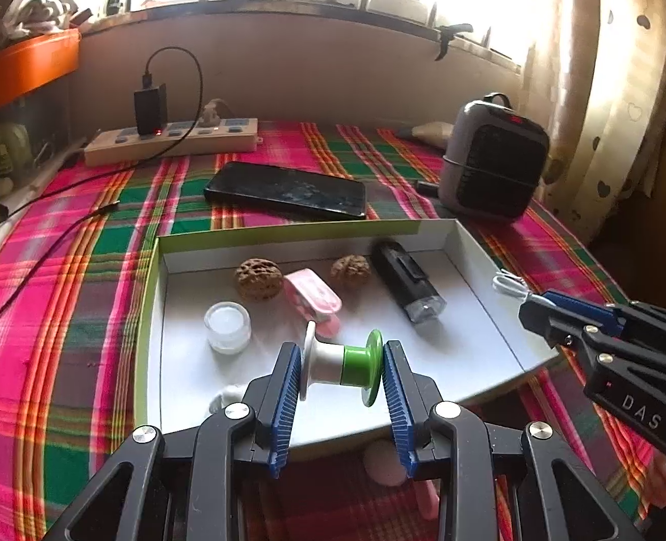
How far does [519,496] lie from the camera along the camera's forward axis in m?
0.052

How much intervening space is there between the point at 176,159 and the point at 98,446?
341 millimetres

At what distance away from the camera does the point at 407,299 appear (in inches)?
8.24

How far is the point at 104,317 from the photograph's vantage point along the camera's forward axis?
17.5 centimetres

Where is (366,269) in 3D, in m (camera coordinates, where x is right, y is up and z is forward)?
(0.023, 0.001, 0.213)

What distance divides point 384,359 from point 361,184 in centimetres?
25.6

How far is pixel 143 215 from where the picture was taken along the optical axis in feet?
0.847

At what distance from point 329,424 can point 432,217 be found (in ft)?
0.816

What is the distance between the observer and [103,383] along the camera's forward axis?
5.61 inches

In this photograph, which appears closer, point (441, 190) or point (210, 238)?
point (210, 238)

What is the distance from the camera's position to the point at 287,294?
0.205m

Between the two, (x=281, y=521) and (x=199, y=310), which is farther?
(x=199, y=310)

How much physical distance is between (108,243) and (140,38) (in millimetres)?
398

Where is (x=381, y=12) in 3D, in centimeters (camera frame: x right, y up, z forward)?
(8.5, 46.3, 41.9)

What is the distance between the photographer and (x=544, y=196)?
0.455m

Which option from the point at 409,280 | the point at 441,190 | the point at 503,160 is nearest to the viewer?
the point at 409,280

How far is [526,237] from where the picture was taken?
33.5cm

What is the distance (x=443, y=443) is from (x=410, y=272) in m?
0.155

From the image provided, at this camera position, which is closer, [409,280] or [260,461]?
[260,461]

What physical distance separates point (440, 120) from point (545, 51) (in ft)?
0.902

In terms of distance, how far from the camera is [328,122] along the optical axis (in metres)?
0.523

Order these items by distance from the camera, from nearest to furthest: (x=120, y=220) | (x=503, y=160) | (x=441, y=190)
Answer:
(x=120, y=220), (x=503, y=160), (x=441, y=190)

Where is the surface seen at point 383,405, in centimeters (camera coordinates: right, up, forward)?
(2.9, -7.6, 16.5)
